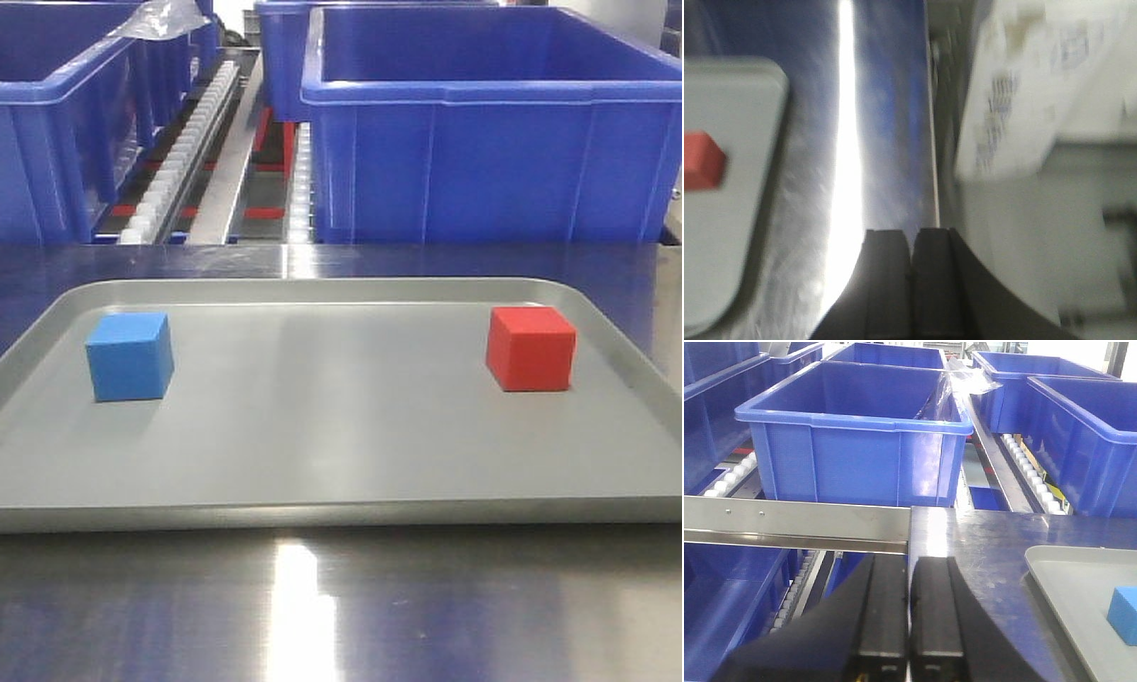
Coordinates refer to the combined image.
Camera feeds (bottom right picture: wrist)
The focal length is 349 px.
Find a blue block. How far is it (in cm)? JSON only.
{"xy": [1125, 615], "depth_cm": 29.3}
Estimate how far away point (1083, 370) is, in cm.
110.4
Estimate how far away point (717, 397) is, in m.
0.689
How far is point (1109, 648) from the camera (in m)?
0.290
